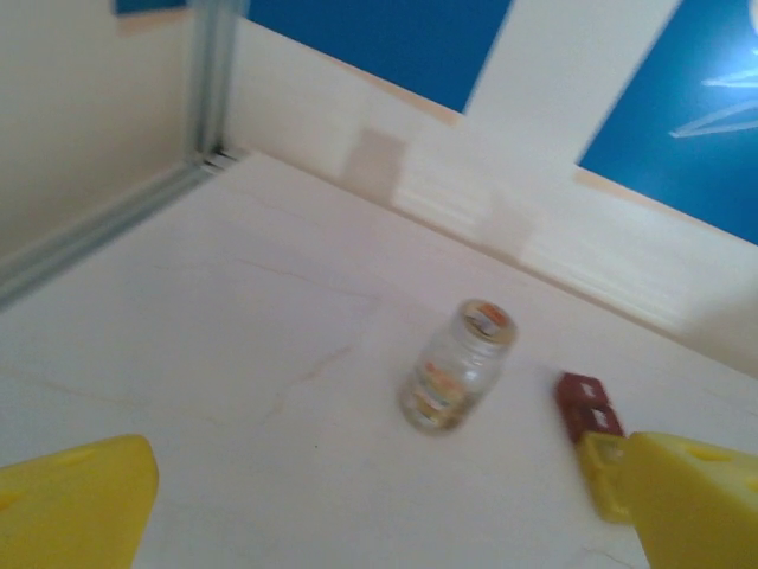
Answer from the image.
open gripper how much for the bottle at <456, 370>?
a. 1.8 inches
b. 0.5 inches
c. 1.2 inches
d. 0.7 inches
a
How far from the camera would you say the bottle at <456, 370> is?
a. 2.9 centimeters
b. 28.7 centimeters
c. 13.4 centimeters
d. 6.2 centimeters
b
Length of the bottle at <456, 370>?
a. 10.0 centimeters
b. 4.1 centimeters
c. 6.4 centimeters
a
